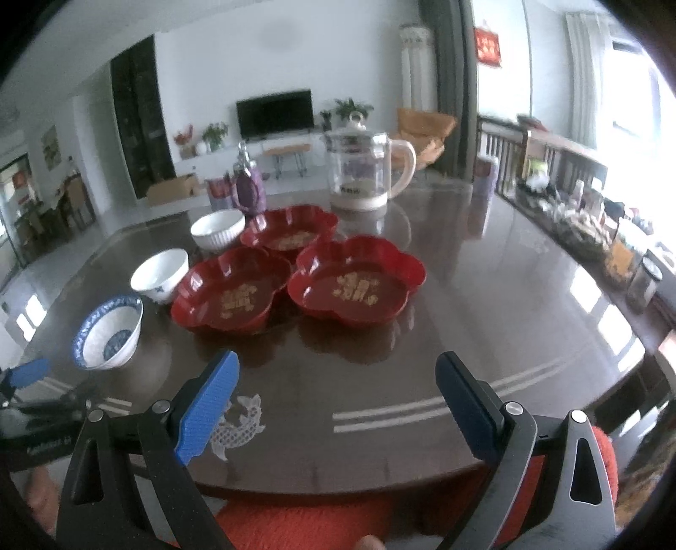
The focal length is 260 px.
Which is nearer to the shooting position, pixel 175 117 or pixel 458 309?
pixel 458 309

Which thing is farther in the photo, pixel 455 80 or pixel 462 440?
pixel 455 80

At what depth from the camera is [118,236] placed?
0.661 m

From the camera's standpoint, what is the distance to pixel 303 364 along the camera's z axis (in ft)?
0.927

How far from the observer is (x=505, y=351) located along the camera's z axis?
10.38 inches

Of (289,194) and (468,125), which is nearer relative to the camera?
(289,194)

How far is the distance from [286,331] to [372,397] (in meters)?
0.137

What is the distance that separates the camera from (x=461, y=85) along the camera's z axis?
1751 millimetres

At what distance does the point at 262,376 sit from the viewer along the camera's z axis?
272mm

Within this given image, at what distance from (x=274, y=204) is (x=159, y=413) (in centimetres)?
65.8

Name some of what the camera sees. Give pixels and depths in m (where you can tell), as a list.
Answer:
- red plates (233, 292): 0.380 m
- blue-rimmed bowl (108, 332)
- purple bottle (249, 188): 0.563 m

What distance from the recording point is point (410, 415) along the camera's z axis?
0.733 ft

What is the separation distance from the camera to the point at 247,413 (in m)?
0.235

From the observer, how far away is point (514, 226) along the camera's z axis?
0.503 m

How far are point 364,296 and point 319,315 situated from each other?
7.8cm

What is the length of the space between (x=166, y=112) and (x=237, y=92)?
965 mm

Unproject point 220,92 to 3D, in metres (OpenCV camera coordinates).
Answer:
(-1.336, -2.198, 2.272)

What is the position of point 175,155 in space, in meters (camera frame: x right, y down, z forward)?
(-2.003, -1.571, 2.583)
